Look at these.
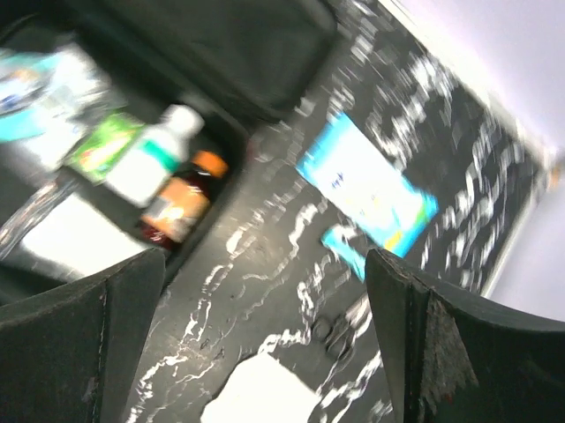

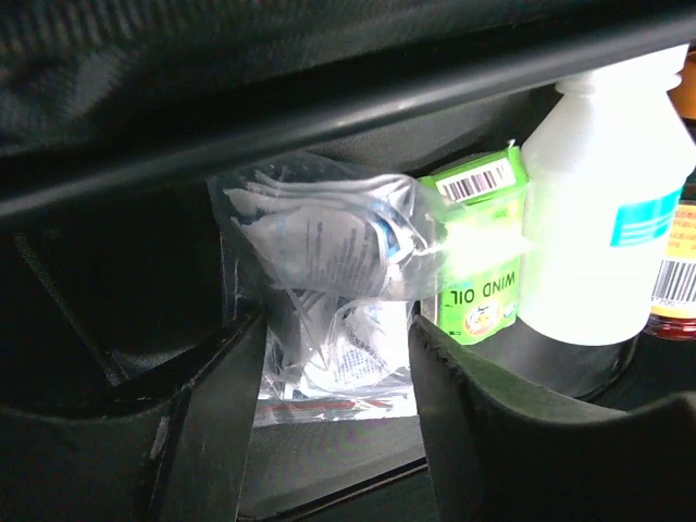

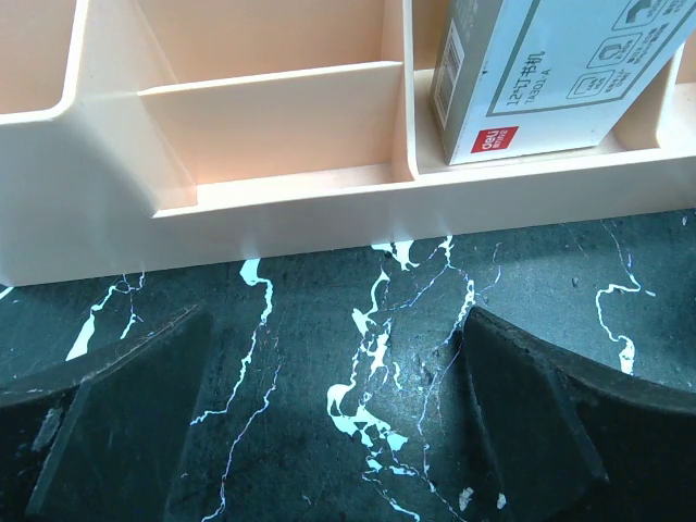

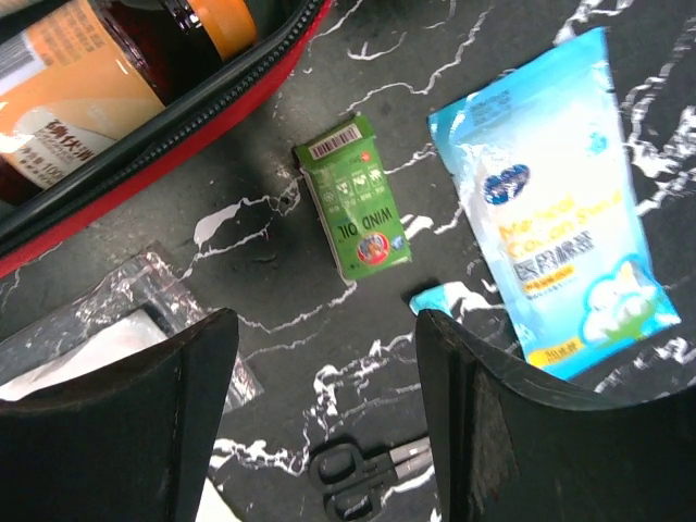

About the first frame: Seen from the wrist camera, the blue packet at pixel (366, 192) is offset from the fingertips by 113 millimeters to the right.
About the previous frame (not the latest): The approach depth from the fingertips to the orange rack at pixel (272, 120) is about 43 millimeters.
